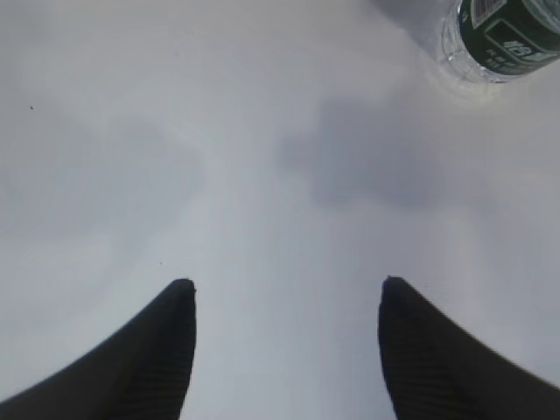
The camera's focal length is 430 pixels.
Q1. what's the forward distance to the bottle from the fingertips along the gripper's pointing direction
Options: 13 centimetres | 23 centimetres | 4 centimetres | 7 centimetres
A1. 13 centimetres

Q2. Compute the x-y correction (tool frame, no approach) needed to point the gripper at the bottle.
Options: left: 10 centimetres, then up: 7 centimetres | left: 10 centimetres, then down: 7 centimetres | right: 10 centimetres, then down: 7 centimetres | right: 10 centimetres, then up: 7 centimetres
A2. right: 10 centimetres, then up: 7 centimetres

